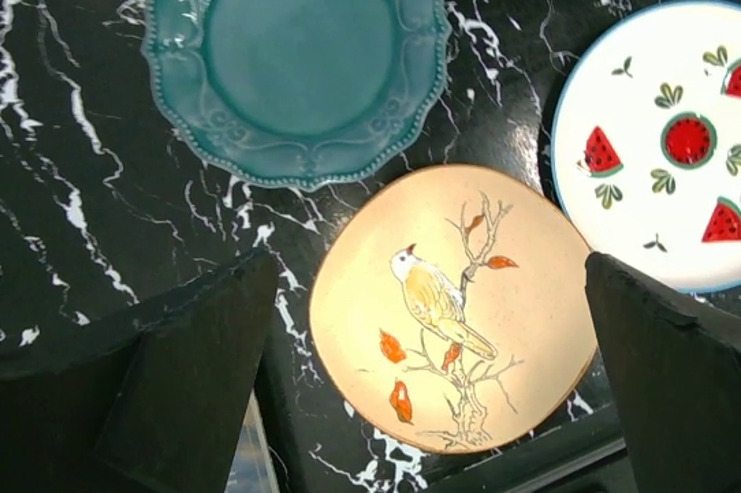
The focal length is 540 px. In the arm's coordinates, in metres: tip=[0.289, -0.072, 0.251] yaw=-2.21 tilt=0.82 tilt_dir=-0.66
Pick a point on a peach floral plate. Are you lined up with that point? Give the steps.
Peach floral plate: at (454, 333)
Where the gripper would land if lowered vertically: (426, 201)
Gap right in the picture ≈ 0.022 m
Gap up in the picture ≈ -0.097 m
Picture right, in the arm's axes = (cos(yaw), sin(yaw)) = (cos(-2.21), sin(-2.21)) = (-0.597, -0.803)
Picture up, in the arm's axes = (-sin(yaw), cos(yaw)) = (0.803, -0.597)
Move = gap right × picture right + gap up × picture up = 0.022 × (-0.597, -0.803) + (-0.097) × (0.803, -0.597) = (-0.091, 0.040) m
New position = tip + move = (0.289, -0.072) + (-0.091, 0.040) = (0.198, -0.032) m
Distance to move = √((-0.091)² + 0.040²) = 0.099 m
Lined up (within 0.02 m)? 0.099 ≥ 0.02, so no
